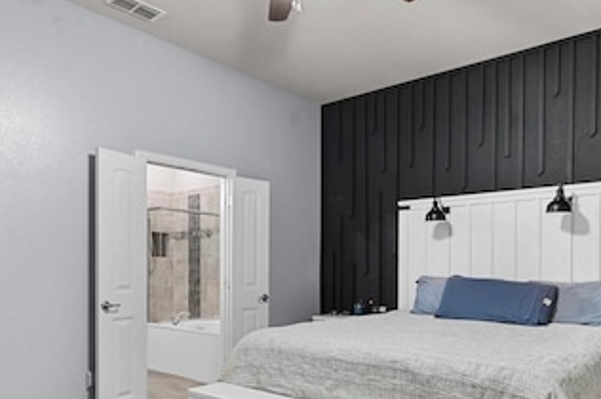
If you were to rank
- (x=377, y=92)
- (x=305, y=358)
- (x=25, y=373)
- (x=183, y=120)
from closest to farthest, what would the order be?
(x=305, y=358) → (x=25, y=373) → (x=183, y=120) → (x=377, y=92)

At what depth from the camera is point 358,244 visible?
4984 mm

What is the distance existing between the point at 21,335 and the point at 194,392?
1.27 meters

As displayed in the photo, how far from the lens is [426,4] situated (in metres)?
3.44

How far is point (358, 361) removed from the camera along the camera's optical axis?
226 centimetres

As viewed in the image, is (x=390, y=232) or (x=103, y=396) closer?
(x=103, y=396)

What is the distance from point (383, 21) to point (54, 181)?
2.39 meters

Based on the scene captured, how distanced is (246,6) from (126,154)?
1.27 metres

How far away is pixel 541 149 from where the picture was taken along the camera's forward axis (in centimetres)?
384

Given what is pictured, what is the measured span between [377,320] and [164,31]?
2557 mm

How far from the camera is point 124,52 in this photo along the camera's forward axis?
394cm

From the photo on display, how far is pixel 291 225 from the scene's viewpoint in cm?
512

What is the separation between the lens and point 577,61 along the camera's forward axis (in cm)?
373

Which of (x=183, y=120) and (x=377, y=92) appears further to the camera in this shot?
(x=377, y=92)

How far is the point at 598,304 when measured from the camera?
3.05 metres

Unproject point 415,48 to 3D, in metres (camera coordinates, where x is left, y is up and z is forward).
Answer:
(-0.90, 1.12, 4.10)

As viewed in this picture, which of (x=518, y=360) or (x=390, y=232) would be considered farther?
(x=390, y=232)

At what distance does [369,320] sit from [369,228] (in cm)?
156

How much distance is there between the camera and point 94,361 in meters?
3.49

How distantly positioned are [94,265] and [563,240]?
3.24 metres

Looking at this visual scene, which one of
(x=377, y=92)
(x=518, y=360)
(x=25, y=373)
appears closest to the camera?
(x=518, y=360)

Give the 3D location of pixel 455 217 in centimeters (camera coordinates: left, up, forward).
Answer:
(-129, -16, 419)

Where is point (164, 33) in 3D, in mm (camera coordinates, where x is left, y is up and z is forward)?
(945, 1158, 4076)
